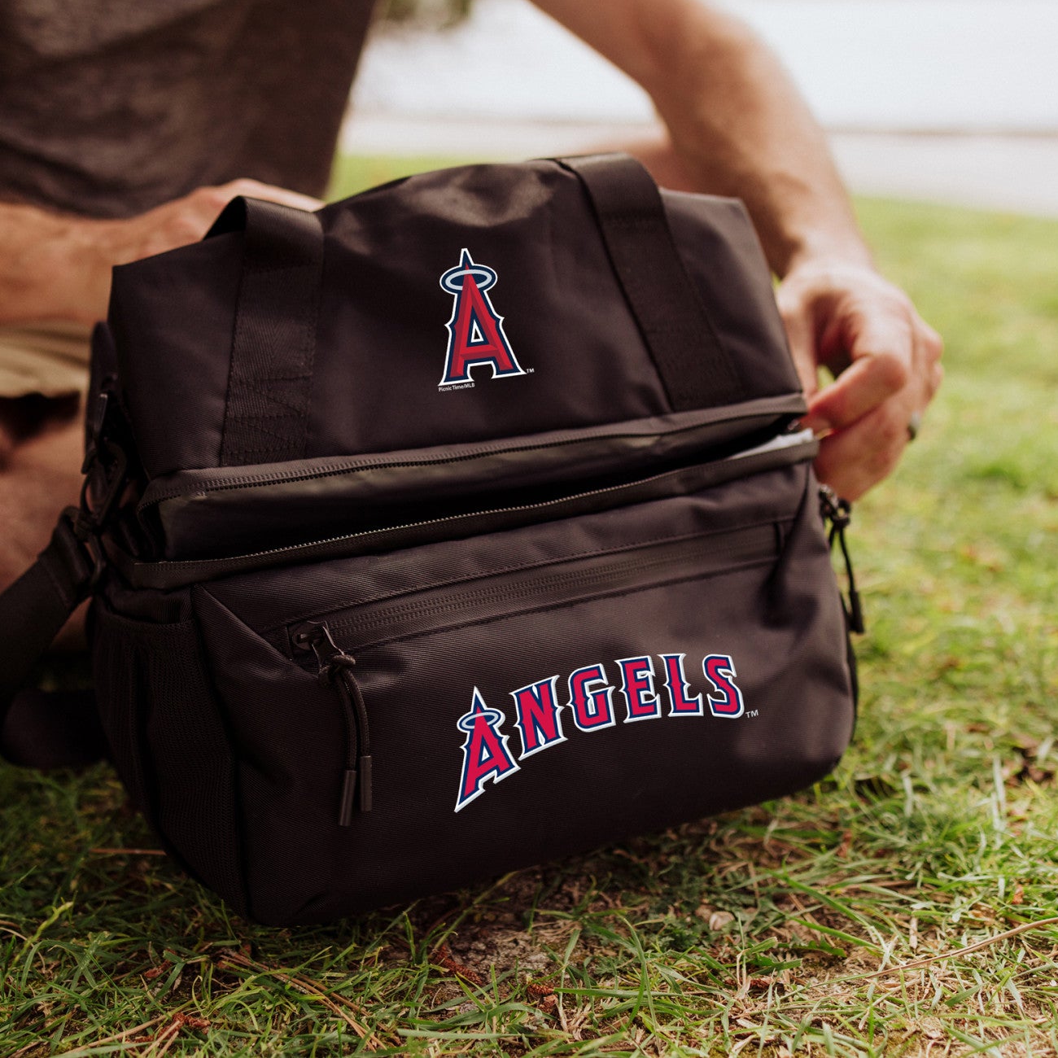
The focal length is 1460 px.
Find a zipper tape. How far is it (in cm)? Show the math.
Location: (475, 521)
Endpoints: (133, 584), (817, 448)
Apparent size = √((817 - 133)² + (584 - 448)²) = 697 px
Actual size ≈ 25.9 cm
Distance from the camera = focal length · actual size / apparent size = 1460 · 25.9 / 697 = 54.3 cm
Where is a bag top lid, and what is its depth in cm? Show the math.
Location: (446, 316)
Endpoints: (119, 350), (768, 281)
Apparent size = √((768 - 119)² + (350 - 281)²) = 653 px
Actual size ≈ 24.6 cm
Distance from the camera = focal length · actual size / apparent size = 1460 · 24.6 / 653 = 55.0 cm
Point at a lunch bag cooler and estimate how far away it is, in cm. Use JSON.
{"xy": [438, 539], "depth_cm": 53.6}
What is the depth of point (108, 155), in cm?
81.4
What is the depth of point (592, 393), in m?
0.562
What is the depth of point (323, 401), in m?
0.532
